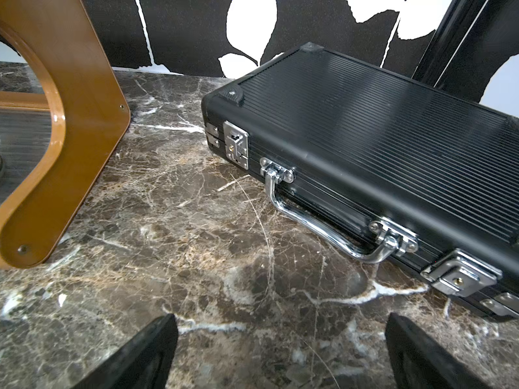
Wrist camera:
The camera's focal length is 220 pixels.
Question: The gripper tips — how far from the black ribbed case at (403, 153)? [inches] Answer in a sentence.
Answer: The distance separating the black ribbed case from the fingertips is 6.3 inches.

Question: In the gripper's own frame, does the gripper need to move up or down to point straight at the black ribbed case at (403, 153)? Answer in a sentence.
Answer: For pointing at the black ribbed case at (403, 153), the required vertical shift in the gripper's own frame is up.

